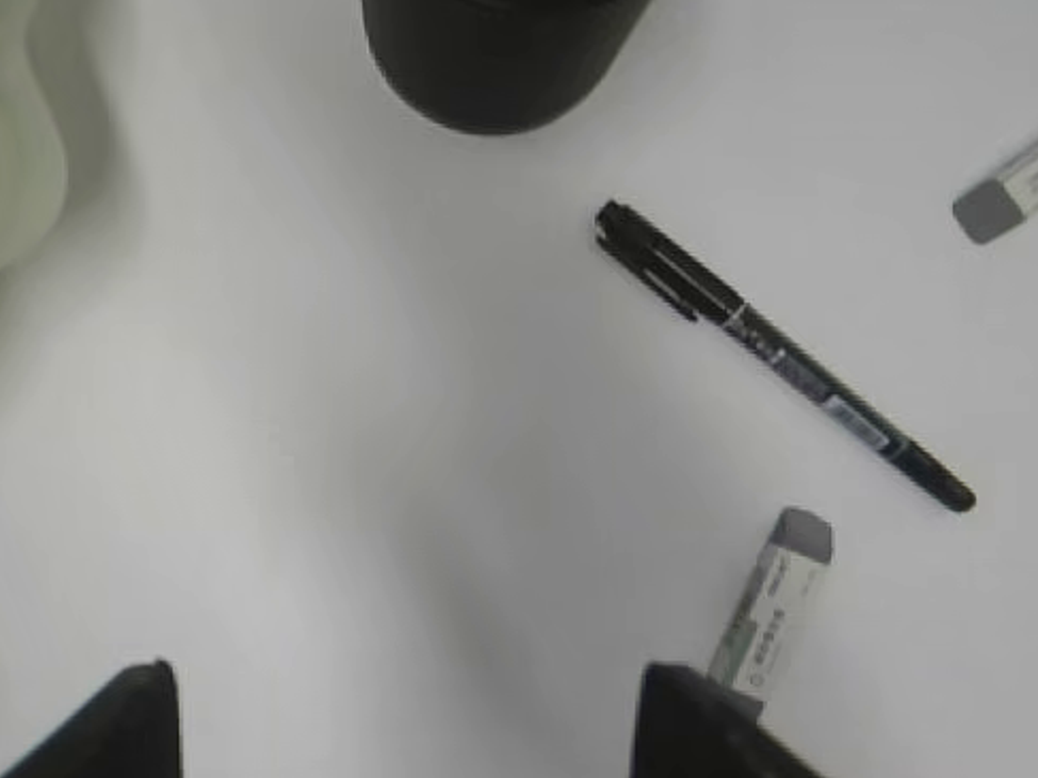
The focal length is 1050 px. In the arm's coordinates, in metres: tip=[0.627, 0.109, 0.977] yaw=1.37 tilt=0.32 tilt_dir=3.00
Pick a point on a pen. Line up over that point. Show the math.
Pen: pixel (625, 235)
Spot straight below the gripper: (404, 531)
Error right in the image ≈ 0.062 m
Error up in the image ≈ 0.087 m
Image right, in the arm's axes = (cos(yaw), sin(yaw)) = (cos(1.37), sin(1.37)) = (0.199, 0.980)
Image up, in the arm's axes = (-sin(yaw), cos(yaw)) = (-0.980, 0.199)
Move = error right × image right + error up × image up = 0.062 × (0.199, 0.980) + 0.087 × (-0.980, 0.199) = (-0.073, 0.078) m
New position = tip + move = (0.627, 0.109) + (-0.073, 0.078) = (0.554, 0.187) m
Distance to move = √((-0.073)² + 0.078²) = 0.107 m
Lined up already (within 0.02 m)? 0.107 ≥ 0.02, so no
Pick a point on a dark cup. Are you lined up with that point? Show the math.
Dark cup: pixel (482, 58)
Spot straight below the gripper: (404, 531)
Error right in the image ≈ 0.017 m
Error up in the image ≈ 0.120 m
Image right, in the arm's axes = (cos(yaw), sin(yaw)) = (cos(1.37), sin(1.37)) = (0.199, 0.980)
Image up, in the arm's axes = (-sin(yaw), cos(yaw)) = (-0.980, 0.199)
Move = error right × image right + error up × image up = 0.017 × (0.199, 0.980) + 0.120 × (-0.980, 0.199) = (-0.114, 0.041) m
New position = tip + move = (0.627, 0.109) + (-0.114, 0.041) = (0.513, 0.150) m
Distance to move = √((-0.114)² + 0.041²) = 0.121 m
Lined up (within 0.02 m)? 0.121 ≥ 0.02, so no
